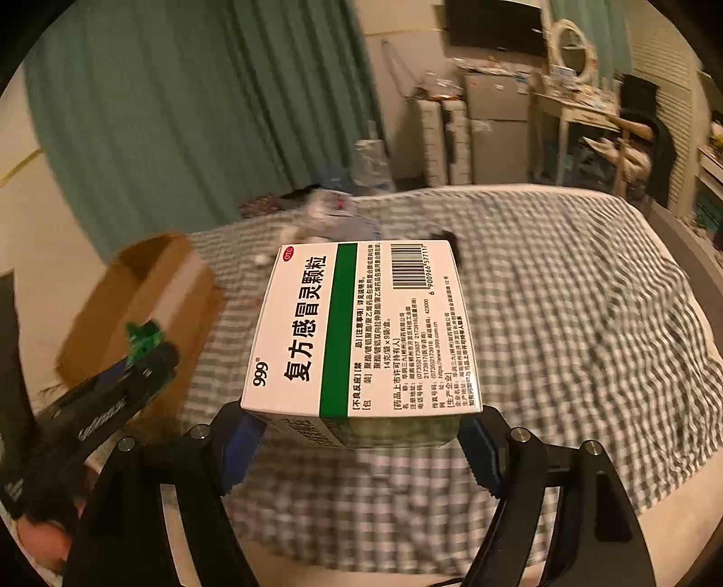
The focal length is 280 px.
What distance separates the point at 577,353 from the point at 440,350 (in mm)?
277

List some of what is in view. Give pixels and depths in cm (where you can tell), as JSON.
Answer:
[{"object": "open brown cardboard box", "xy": [140, 307], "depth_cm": 25.3}, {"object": "green sachet", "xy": [143, 340]}]

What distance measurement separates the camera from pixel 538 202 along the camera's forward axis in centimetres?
40.1

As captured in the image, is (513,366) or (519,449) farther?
(513,366)

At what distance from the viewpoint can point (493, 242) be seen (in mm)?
372

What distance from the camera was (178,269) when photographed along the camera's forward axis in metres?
0.32

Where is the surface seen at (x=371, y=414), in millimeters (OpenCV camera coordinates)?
(3, 32, 74)

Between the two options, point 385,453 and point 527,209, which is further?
point 527,209

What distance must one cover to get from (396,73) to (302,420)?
203.0 cm

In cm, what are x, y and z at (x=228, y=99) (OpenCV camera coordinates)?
(-88.3, -135.0, 132.7)

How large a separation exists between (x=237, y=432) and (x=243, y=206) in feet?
5.88

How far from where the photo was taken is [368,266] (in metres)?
0.10

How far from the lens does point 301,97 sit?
1.55 meters

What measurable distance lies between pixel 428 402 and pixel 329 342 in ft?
0.12

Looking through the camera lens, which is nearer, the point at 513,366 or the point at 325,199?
the point at 513,366

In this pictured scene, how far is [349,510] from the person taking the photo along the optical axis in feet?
0.65

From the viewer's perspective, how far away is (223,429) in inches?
2.94

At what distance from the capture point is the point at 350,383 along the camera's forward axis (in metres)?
0.08
